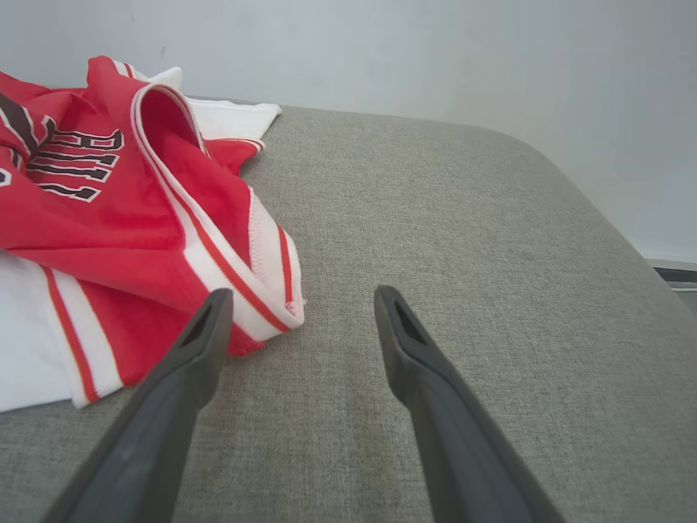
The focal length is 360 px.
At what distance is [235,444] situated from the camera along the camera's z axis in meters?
0.122

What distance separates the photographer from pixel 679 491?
0.496 ft

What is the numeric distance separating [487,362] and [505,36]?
0.455 m

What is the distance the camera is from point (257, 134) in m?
0.263

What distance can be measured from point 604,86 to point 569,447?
544 millimetres

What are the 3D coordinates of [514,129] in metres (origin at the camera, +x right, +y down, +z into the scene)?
(0.242, -0.193, 0.542)

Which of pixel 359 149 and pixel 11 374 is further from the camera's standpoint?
pixel 359 149

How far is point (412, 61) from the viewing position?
0.464 m

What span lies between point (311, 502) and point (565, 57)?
0.580m

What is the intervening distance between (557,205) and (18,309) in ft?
1.130

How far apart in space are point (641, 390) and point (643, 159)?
1.887ft

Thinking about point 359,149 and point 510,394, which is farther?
point 359,149

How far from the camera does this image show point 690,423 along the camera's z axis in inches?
6.91

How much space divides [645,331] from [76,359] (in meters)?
0.282

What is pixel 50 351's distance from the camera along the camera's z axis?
4.83 inches

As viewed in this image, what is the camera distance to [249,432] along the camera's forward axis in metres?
0.125

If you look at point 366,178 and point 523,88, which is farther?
point 523,88

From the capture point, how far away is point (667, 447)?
16.3 cm

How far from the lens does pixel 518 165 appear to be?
13.09 inches

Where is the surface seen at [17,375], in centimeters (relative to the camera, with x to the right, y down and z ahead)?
(-11.9, 4.1, 11.5)

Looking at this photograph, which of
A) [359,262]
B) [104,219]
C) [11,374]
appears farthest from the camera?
[359,262]

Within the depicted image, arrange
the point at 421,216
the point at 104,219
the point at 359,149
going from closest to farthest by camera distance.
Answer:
the point at 104,219 → the point at 421,216 → the point at 359,149

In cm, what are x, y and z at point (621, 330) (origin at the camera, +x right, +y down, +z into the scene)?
(14.9, 3.8, 20.6)
